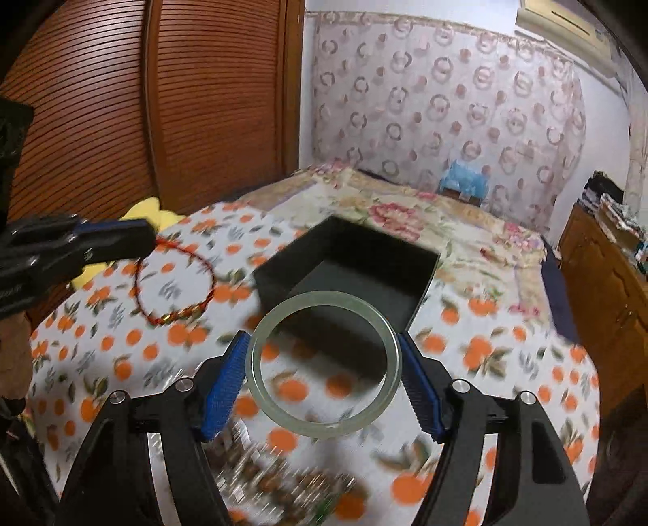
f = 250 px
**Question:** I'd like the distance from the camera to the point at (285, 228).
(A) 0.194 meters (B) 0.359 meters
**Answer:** (B) 0.359 meters

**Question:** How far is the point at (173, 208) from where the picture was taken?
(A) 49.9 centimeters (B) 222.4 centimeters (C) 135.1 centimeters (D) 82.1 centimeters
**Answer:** (D) 82.1 centimeters

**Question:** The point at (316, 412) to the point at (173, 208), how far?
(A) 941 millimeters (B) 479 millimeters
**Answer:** (A) 941 millimeters

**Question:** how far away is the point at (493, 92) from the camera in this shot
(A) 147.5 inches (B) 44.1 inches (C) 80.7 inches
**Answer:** (B) 44.1 inches

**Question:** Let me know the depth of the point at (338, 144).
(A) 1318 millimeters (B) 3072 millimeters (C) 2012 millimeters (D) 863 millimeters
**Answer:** (C) 2012 millimeters

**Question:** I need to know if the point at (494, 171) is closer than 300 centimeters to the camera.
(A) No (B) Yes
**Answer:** (B) Yes

